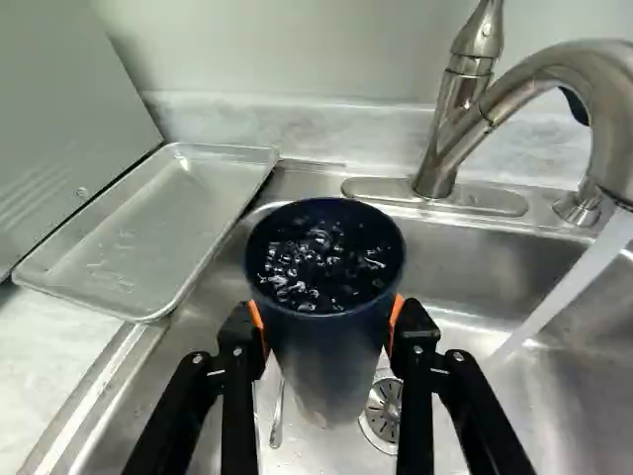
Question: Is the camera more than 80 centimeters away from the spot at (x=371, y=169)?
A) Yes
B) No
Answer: B

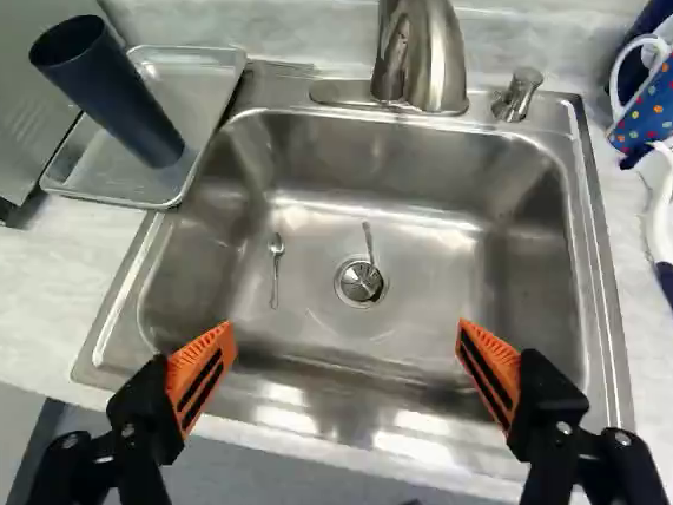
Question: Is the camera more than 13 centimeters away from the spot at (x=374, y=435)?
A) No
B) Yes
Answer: B

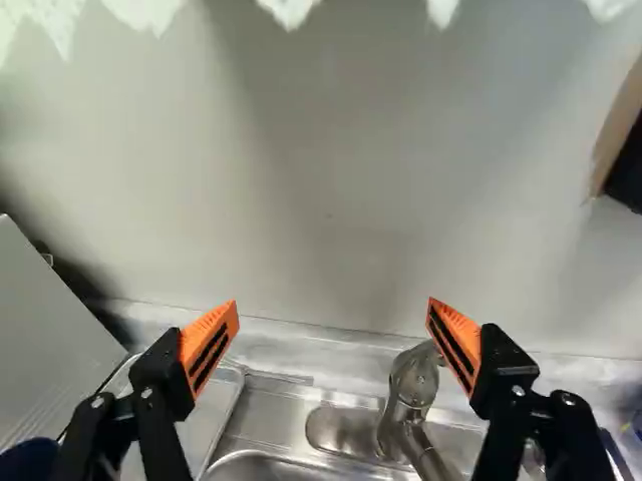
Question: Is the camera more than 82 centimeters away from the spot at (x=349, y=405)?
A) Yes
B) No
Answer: B

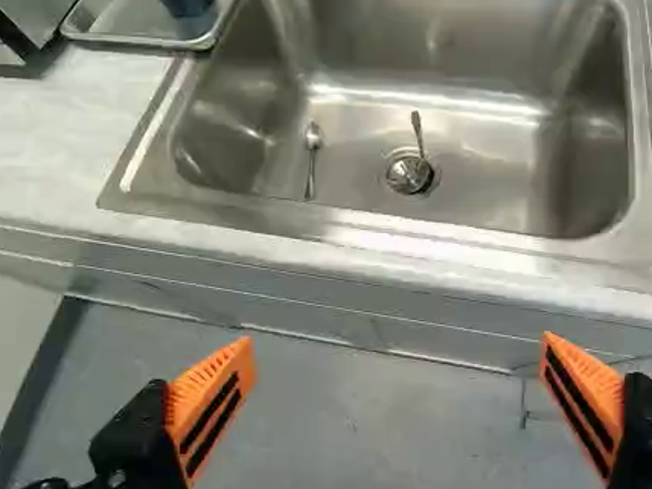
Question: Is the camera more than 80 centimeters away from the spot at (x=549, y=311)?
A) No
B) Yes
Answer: A

